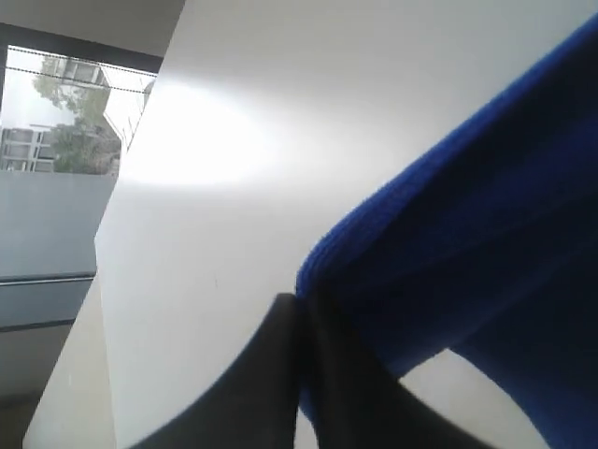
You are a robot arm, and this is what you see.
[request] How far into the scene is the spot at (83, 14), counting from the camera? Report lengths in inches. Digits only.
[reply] 35.3
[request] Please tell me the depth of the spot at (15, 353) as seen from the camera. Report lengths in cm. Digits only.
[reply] 212.9
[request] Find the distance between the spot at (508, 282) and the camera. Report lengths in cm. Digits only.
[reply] 16.3
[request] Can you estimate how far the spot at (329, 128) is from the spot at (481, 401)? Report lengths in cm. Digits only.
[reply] 17.0
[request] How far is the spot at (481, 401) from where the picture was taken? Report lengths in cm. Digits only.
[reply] 19.1
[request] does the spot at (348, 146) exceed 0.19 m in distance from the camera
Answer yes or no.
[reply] Yes.
